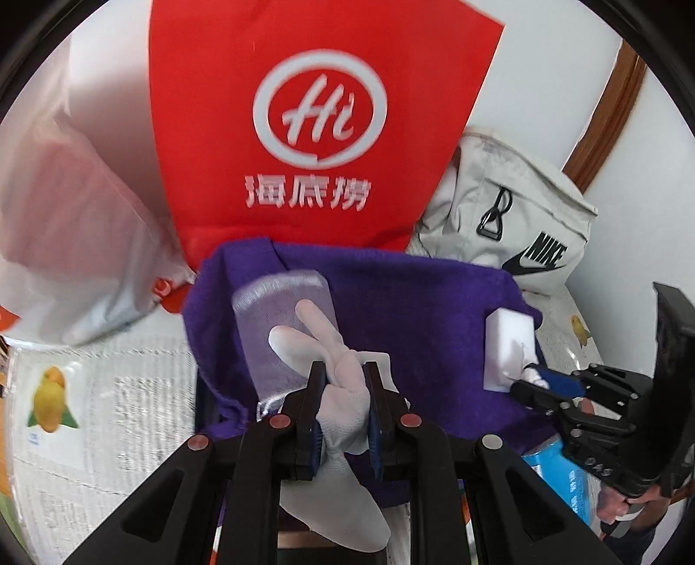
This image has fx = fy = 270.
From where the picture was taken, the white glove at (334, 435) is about 0.085 m away.
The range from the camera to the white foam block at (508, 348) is 0.222 m.
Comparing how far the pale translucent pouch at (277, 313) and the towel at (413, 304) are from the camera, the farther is the towel.
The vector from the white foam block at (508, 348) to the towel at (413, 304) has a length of 0.109 m.
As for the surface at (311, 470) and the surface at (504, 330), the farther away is the surface at (504, 330).
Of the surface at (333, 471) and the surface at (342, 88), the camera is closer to the surface at (333, 471).
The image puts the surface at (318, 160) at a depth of 0.169 m.
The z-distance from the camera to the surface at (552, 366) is 0.275 m.
